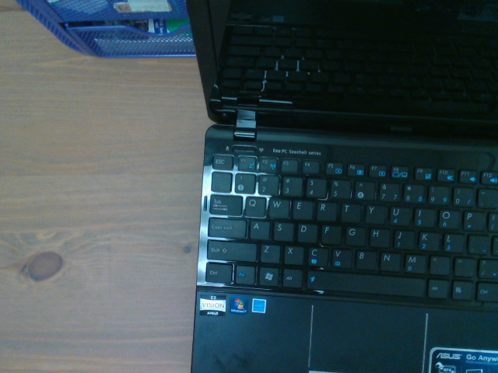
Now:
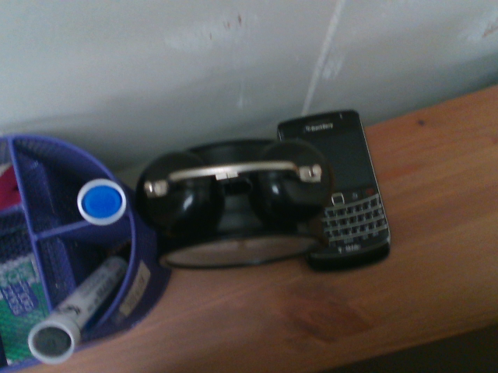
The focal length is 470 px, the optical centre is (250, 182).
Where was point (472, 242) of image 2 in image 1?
out of view
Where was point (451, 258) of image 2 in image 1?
out of view
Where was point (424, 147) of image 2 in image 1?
out of view
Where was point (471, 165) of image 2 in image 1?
out of view
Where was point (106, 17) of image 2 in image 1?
out of view
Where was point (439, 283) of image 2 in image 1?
out of view
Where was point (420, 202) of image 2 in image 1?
out of view
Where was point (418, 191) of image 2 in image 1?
out of view
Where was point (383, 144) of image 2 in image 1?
out of view
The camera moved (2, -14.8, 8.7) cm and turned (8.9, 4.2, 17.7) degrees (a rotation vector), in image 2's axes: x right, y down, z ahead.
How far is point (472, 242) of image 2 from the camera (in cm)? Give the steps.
Match in image 1: out of view, so can't triangulate
Depth by eye ≈ 30.1 cm
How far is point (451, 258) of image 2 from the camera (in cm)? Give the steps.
Match in image 1: out of view, so can't triangulate
Depth by eye ≈ 29.9 cm
